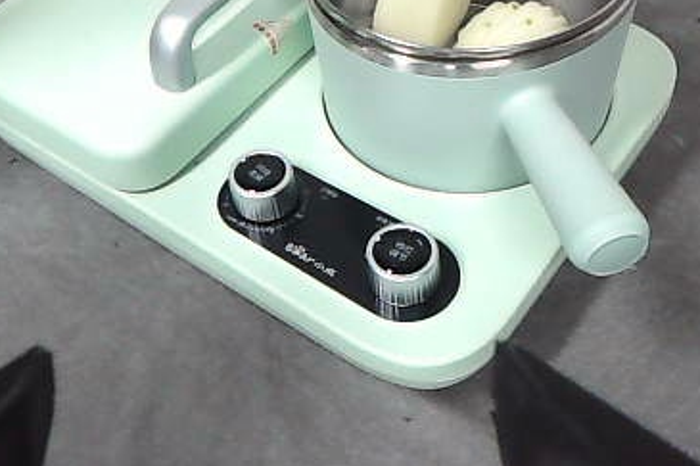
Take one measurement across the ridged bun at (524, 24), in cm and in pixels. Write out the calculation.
Actual size ≈ 4.7 cm
Edge pixels: (463, 27), (567, 22)
Apparent size = √((567 - 463)² + (27 - 22)²) = 104 px
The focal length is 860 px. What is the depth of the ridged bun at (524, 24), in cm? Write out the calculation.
Distance = focal length × actual size / apparent size = 860 × 4.7 / 104 = 38.9 cm
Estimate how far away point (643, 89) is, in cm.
45.7
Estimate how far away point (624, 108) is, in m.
0.45
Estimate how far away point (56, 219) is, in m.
0.53
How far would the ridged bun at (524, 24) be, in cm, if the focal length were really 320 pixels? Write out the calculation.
Distance = focal length × actual size / apparent size = 320 × 4.7 / 104 = 14.5 cm
